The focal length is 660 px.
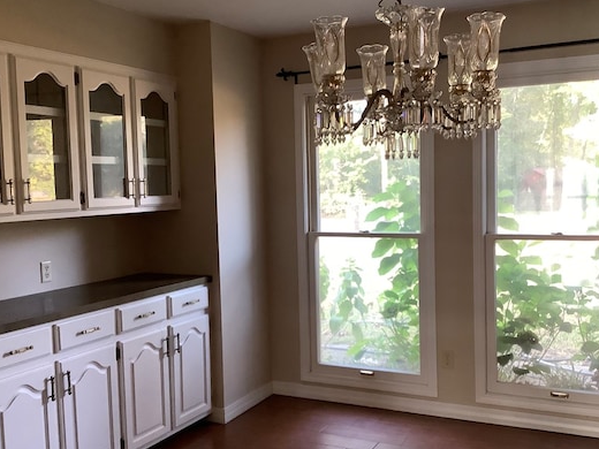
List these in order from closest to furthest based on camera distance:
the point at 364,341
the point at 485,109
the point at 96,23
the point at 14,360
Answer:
the point at 485,109 → the point at 14,360 → the point at 96,23 → the point at 364,341

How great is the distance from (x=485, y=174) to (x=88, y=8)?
237 cm

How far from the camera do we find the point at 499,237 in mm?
3833

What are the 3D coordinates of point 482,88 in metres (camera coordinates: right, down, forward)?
(0.55, -0.41, 1.98)

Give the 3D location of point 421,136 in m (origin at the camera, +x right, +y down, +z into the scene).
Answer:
(0.74, -0.54, 4.01)

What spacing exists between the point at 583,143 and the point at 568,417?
1.55 m

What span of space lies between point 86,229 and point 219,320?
947 mm

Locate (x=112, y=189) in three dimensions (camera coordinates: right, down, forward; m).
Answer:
(-1.01, -0.19, 3.58)

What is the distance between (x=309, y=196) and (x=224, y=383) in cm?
133

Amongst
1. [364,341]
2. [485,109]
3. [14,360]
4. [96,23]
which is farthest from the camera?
[364,341]

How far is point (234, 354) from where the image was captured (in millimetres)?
4168

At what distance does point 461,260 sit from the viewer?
3927mm

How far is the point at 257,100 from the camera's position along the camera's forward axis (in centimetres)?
438

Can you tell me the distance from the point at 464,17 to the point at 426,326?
1848 mm

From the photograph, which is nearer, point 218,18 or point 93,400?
point 93,400

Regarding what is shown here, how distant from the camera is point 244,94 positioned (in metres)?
4.24

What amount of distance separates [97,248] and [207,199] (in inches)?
27.7

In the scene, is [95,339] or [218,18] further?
[218,18]

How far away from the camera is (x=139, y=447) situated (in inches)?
136

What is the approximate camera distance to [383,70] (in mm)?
2174

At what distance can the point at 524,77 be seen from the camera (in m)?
3.68

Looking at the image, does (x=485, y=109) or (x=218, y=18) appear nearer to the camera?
(x=485, y=109)

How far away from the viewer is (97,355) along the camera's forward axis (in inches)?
125
